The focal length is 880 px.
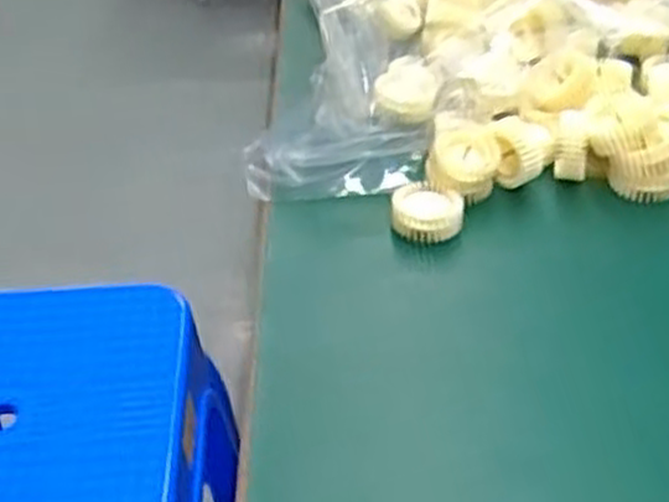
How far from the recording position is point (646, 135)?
0.403m

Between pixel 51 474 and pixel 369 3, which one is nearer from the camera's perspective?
pixel 369 3

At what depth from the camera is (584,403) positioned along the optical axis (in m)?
0.337

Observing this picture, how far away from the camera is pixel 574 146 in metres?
0.419

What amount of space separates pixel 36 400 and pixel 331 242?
408 millimetres

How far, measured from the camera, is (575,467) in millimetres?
317

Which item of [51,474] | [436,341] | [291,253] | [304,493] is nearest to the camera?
[304,493]

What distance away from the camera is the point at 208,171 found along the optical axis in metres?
2.015

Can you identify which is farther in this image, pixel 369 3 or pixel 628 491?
pixel 369 3

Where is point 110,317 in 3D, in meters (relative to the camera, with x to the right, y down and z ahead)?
(-0.192, 0.058, 0.753)

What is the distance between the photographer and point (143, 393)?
702 millimetres

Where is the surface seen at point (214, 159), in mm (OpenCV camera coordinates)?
(-274, -210, 2001)

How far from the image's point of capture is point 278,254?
0.400m

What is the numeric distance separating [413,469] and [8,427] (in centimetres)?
48.2

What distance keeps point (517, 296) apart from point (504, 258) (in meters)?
0.023

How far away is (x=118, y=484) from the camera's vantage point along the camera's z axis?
2.103 feet

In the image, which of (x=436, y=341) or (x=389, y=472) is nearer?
(x=389, y=472)

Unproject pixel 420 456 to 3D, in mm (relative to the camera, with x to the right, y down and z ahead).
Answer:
(30, 72, 315)

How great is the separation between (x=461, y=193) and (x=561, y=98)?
78 mm

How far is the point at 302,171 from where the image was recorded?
0.433 m

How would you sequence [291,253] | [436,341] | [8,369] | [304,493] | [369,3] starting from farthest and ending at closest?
[8,369] → [369,3] → [291,253] → [436,341] → [304,493]

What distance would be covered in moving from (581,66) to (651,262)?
0.354ft

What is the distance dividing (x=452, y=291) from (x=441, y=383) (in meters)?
0.051
